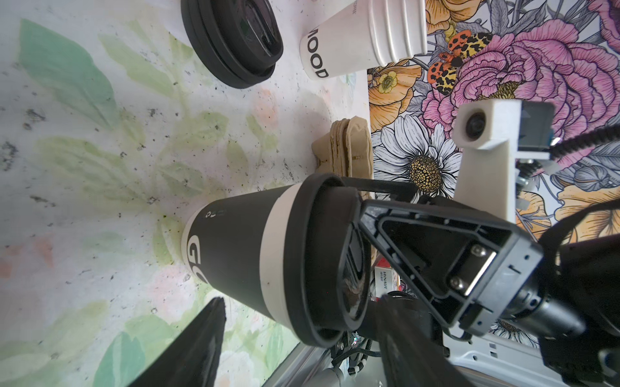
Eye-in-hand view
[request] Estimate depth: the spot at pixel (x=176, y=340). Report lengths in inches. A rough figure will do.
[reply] The camera is 3 inches from the spot at pixel (x=176, y=340).
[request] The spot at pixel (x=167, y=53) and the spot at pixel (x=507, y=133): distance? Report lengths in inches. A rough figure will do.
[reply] It comes to 10 inches.
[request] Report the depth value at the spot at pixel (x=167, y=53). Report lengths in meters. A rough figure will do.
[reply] The depth is 0.16 meters.
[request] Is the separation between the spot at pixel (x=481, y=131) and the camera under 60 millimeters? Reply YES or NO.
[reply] NO
